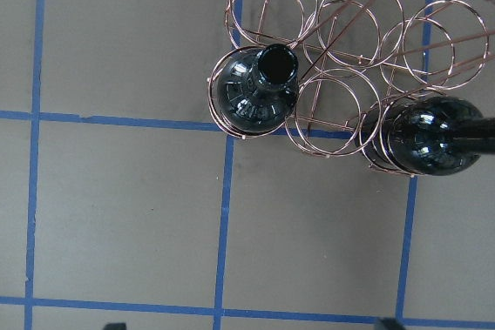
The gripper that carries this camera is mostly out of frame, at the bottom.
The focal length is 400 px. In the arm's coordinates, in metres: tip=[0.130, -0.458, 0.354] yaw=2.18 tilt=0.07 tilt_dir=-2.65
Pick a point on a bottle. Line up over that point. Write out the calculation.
Bottle: pixel (273, 90)
Spot straight below the gripper: (226, 219)
Offset right in the image ~ 0.026 m
Offset up in the image ~ 0.115 m
Image right, in the arm's axes = (cos(yaw), sin(yaw)) = (cos(2.18), sin(2.18)) = (-0.572, 0.820)
Image up, in the arm's axes = (-sin(yaw), cos(yaw)) = (-0.820, -0.572)
Move = offset right * image right + offset up * image up = 0.026 * (-0.572, 0.820) + 0.115 * (-0.820, -0.572) = (-0.109, -0.044) m
Goal = tip + move = (0.130, -0.458) + (-0.109, -0.044) = (0.021, -0.502) m
Length of the move = sqrt((-0.109)**2 + (-0.044)**2) = 0.118 m
Lined up already (within 0.02 m)? 0.118 >= 0.02, so no
